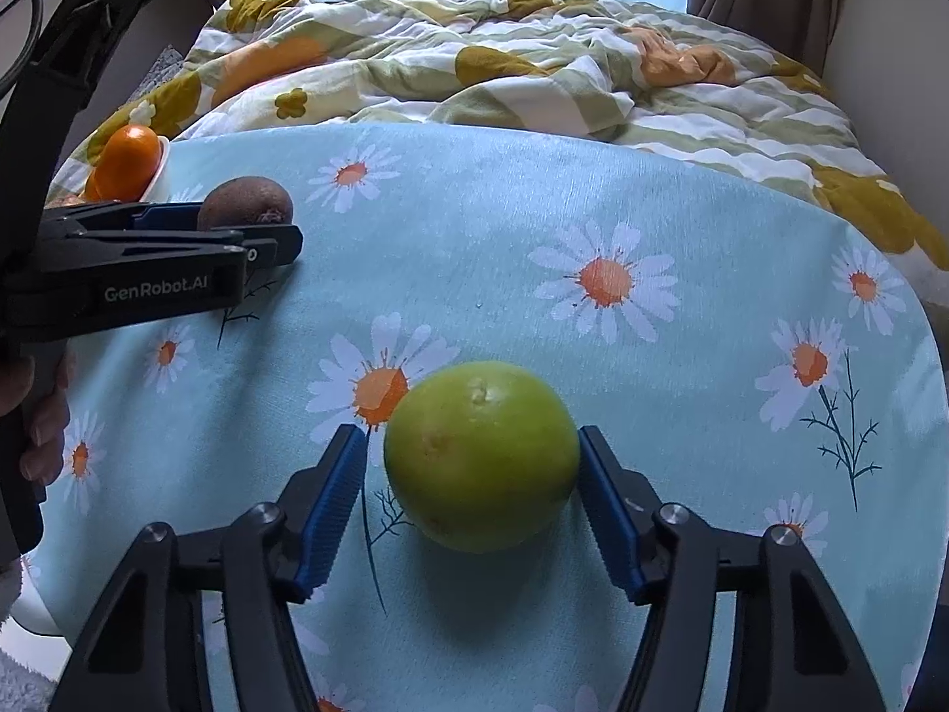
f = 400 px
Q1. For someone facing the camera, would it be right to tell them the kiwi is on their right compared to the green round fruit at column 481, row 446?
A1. Yes

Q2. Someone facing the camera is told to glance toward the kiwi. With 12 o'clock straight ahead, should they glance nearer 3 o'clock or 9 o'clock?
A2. 3 o'clock

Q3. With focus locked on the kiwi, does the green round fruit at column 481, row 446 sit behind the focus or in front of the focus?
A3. In front of the focus

